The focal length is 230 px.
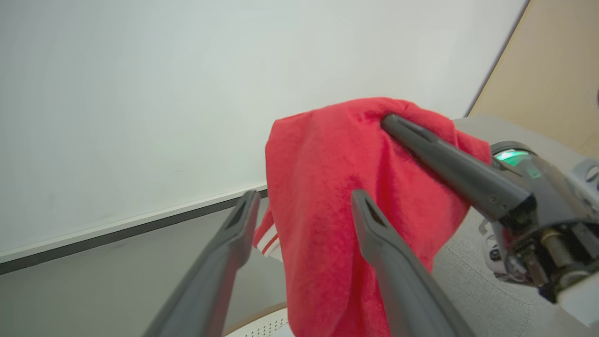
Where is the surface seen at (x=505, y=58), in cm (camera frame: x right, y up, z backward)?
(118.3, 69.4, -125.3)

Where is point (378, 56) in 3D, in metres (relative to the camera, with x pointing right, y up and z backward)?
(0.288, 0.448, -0.827)

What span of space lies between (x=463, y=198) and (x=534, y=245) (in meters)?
0.039

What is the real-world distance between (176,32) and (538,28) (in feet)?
5.365

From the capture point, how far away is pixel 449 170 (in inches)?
5.22

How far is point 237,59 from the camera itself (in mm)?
578

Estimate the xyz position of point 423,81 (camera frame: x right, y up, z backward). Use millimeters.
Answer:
(588, 462, -1067)

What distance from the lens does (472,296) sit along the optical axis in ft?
1.224

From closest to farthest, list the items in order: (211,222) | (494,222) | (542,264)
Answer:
(542,264) < (494,222) < (211,222)

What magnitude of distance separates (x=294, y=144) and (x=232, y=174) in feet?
2.197

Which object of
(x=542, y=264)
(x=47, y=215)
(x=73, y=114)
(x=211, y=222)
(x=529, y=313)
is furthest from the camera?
(x=211, y=222)

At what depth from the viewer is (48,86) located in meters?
0.413

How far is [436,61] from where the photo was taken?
3.383 ft

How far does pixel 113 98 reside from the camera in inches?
18.94

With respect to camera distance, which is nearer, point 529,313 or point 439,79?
point 529,313

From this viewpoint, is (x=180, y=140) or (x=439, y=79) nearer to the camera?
(x=180, y=140)

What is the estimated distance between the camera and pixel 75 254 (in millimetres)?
615

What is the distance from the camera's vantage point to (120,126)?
0.520m

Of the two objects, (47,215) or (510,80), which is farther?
(510,80)

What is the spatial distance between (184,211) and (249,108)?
39.3 centimetres

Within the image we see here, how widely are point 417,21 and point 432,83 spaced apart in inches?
14.72

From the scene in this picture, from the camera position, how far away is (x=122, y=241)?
67.3cm

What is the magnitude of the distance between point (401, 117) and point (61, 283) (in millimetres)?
845
